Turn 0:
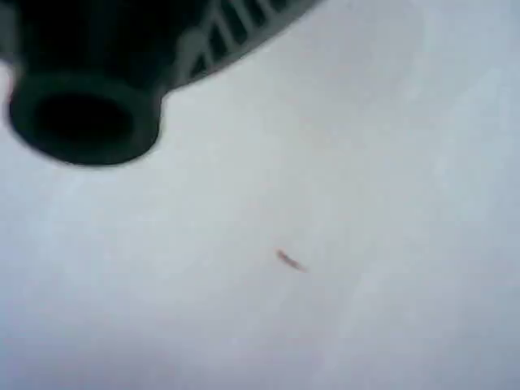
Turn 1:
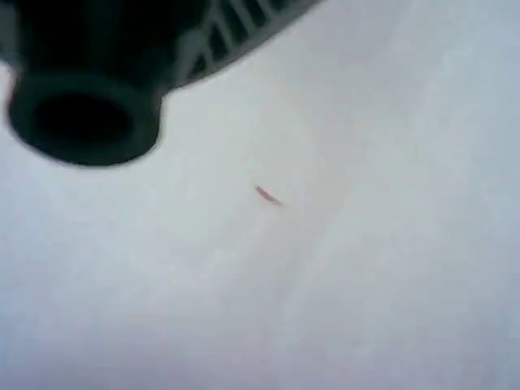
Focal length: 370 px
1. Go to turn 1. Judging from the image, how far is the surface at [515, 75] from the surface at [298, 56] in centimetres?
10.8 cm.
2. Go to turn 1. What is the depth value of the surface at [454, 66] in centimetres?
18.2 cm.
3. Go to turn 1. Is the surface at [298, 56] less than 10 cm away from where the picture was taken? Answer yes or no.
No.
